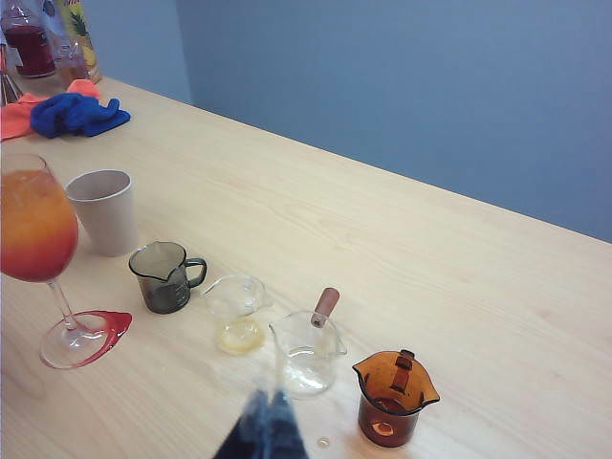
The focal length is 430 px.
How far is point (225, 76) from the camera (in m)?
2.27
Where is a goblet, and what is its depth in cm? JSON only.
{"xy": [38, 230], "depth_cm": 34.8}
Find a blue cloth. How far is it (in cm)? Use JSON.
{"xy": [77, 114], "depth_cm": 82.2}
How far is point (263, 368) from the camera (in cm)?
43.8
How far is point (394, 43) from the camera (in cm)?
160.5
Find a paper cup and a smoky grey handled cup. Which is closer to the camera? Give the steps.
Paper cup: at (103, 211), depth ≈ 52.2 cm
Smoky grey handled cup: at (164, 277), depth ≈ 46.9 cm
Depths: 46.9 < 52.2
Closer: smoky grey handled cup
